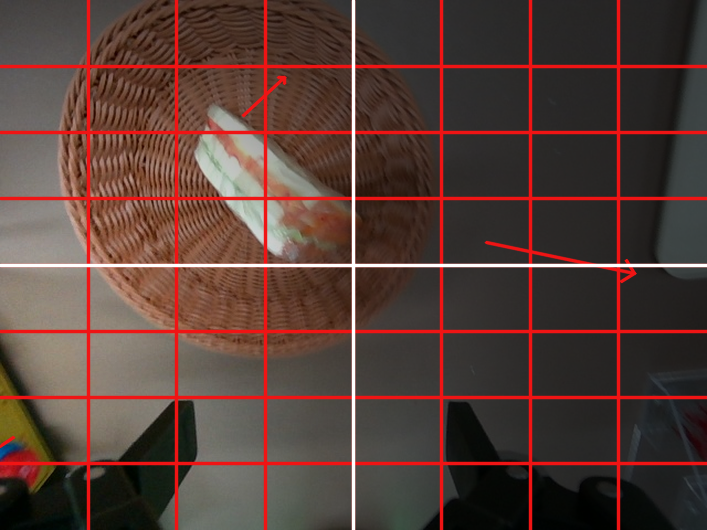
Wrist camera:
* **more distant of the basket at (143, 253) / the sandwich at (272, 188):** the basket
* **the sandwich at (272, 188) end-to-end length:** 0.144 m
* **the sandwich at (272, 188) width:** 0.056 m
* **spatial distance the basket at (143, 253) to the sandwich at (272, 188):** 0.169 m
